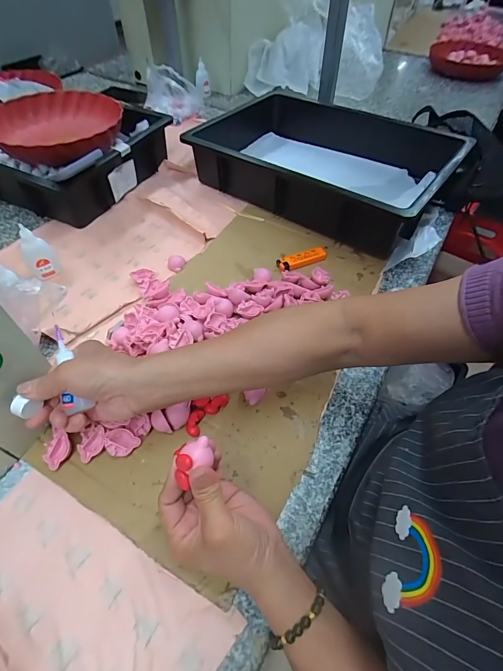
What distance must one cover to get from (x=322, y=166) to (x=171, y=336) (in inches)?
24.76

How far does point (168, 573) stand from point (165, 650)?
0.173 feet

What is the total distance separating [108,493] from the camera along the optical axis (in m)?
0.36

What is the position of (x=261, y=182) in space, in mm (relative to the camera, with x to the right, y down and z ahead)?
(18, -267, 608)

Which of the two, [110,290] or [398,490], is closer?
[398,490]

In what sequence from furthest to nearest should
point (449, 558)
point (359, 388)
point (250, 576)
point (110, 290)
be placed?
point (110, 290) > point (359, 388) > point (250, 576) > point (449, 558)

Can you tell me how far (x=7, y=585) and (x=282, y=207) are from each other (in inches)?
24.64

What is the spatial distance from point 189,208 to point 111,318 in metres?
0.28

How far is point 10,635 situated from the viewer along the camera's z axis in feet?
0.96

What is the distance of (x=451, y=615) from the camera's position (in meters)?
0.21

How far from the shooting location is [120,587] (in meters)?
0.31

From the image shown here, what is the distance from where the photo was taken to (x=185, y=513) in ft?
0.99

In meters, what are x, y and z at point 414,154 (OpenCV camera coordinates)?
(0.339, -0.376, 0.722)

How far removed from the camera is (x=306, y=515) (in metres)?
0.35

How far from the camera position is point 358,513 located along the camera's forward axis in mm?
387

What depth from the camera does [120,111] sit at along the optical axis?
0.67 metres

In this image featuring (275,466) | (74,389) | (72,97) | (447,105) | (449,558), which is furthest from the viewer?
(447,105)

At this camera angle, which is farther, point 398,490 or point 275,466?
point 275,466

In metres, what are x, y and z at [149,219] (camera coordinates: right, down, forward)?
(-0.188, -0.214, 0.643)

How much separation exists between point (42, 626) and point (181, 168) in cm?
75.4

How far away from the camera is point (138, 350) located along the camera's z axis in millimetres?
439

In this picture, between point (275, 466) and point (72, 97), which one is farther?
point (72, 97)

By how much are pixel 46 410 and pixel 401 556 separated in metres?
0.34
